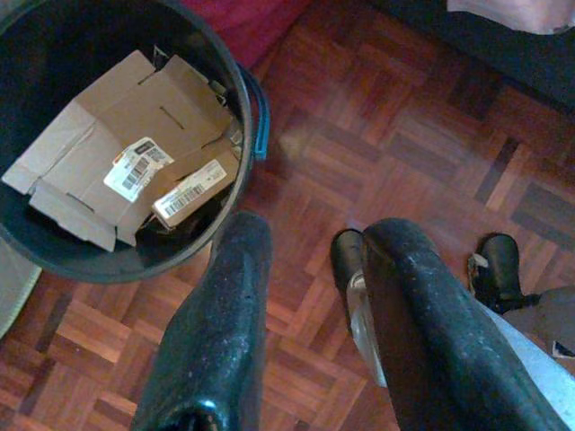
How far away does the dark round bin at (54,251) sit from the point where this was shot (m)? No need to be exact.
=> 0.39
What's the camera depth reading for the spot at pixel (313,165) (m)? No need to be exact.
=> 0.65
What's the range from the camera to the spot at pixel (482,78) (m)? No need to be exact.
=> 0.63
When you look at this picture and think about how far things are from the camera, which would you say is nearer, the spot at pixel (418,135) or the spot at pixel (266,255)?
=> spot at pixel (266,255)
Can you tell if the spot at pixel (119,414) is closer to the camera than the spot at pixel (403,256)? Reply YES or NO.
=> NO
Work out how far the spot at pixel (25,350) is from the camera's viewpoint. (Unit: m) No need to be exact.
=> 0.68
